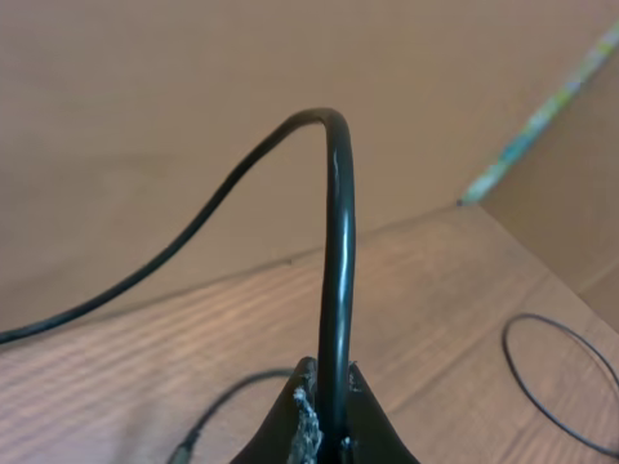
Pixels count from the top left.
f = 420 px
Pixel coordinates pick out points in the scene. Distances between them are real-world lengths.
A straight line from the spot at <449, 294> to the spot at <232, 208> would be 303 millimetres long.
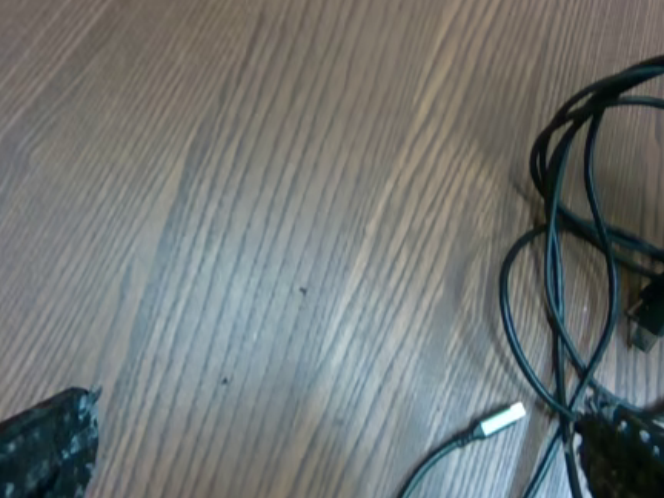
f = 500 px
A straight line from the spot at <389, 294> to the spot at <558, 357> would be 105 millimetres long.
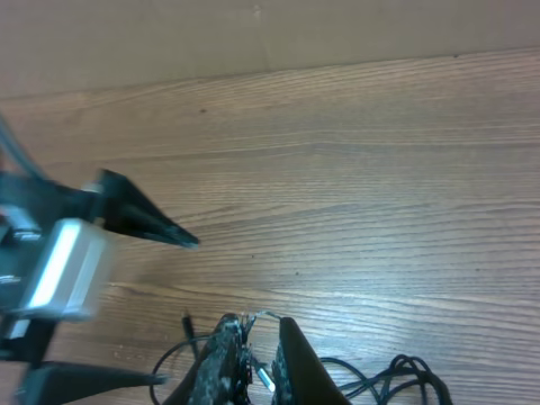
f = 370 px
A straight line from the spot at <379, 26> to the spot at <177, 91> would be 361 millimetres long.
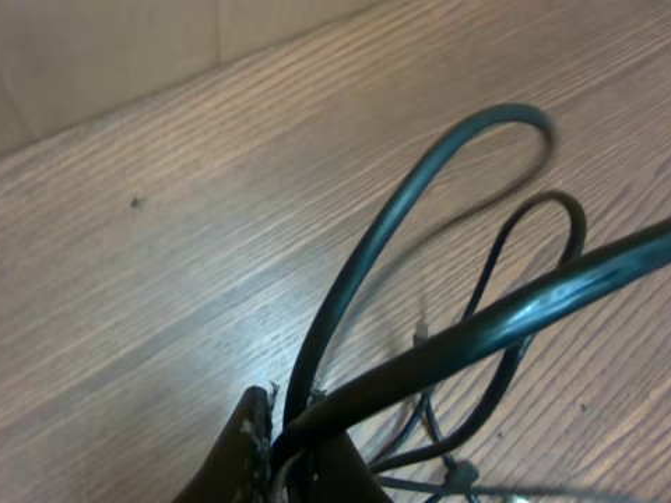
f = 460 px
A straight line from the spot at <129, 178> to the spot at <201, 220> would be 60 millimetres long.
